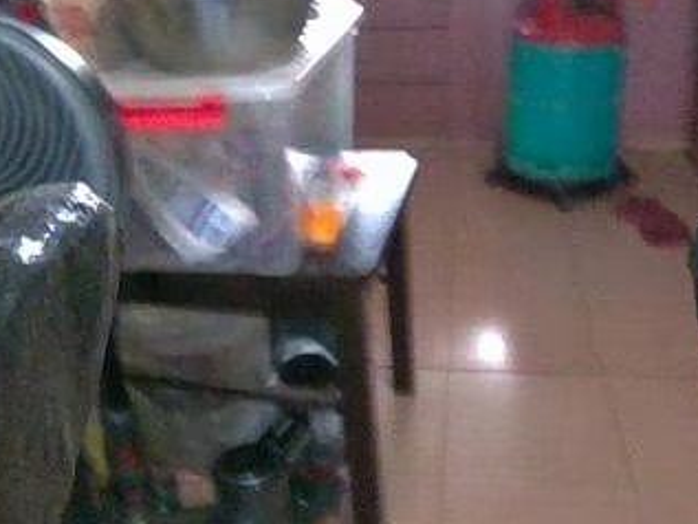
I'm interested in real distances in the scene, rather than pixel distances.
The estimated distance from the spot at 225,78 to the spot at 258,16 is 7.7 centimeters.
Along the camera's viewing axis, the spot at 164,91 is 95.1 centimeters out.
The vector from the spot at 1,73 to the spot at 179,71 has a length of 35.1 centimeters.
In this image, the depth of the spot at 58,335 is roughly 8.1 centimeters.
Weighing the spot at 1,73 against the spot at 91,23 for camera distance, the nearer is the spot at 1,73.
